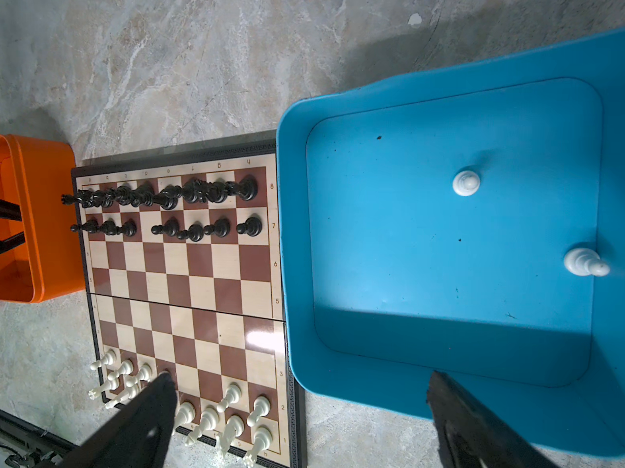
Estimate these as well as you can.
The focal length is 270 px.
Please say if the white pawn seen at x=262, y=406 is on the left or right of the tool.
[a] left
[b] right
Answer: [a]
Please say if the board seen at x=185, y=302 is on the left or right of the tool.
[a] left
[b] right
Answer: [a]
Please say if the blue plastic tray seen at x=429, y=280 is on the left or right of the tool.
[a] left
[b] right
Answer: [b]
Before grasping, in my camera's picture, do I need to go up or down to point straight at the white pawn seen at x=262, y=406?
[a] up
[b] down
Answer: [b]
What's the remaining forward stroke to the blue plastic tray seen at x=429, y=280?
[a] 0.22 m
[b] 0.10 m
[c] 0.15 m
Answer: [b]
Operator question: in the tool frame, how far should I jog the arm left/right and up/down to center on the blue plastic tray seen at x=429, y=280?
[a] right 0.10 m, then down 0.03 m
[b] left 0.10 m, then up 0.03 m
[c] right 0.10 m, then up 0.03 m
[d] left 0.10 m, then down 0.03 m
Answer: [a]
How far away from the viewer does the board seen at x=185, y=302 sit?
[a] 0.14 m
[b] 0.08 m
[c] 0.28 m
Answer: [c]
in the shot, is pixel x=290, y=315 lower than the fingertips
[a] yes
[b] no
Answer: [b]
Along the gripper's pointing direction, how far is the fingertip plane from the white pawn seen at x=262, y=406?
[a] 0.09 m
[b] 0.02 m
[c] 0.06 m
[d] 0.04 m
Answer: [a]
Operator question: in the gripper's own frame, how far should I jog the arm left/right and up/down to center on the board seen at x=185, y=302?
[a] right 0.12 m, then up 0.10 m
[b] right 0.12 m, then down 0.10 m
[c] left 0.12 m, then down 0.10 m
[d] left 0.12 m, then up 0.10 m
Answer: [c]
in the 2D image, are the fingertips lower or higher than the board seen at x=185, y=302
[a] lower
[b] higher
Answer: [a]
